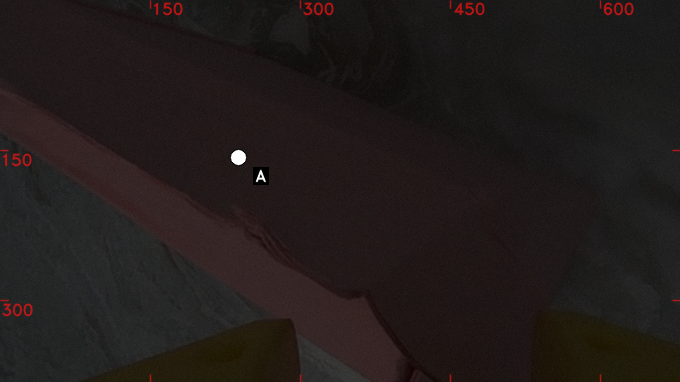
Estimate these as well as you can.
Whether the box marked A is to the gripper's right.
No.
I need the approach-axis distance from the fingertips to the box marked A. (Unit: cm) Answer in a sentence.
Counting only the direction the gripper points, the box marked A is ahead of the jaw tips by 3.4 cm.
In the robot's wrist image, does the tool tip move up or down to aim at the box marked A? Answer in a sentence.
To point straight at the box marked A, the robot's hand shifts in its camera picture up.
